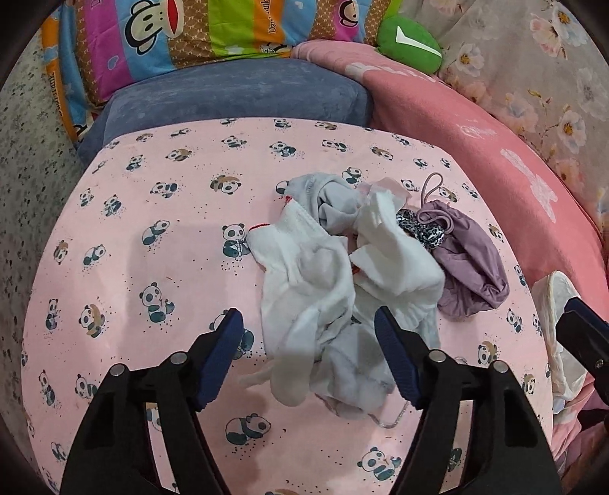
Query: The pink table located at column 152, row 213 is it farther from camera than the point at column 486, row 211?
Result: no
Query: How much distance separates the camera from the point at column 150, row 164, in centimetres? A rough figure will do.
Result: 24cm
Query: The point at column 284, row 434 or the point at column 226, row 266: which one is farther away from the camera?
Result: the point at column 226, row 266
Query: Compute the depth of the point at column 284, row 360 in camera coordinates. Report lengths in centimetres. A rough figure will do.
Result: 12cm
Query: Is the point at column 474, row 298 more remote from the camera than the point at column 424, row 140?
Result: no
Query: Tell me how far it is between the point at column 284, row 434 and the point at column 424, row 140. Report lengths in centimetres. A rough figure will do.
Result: 61cm
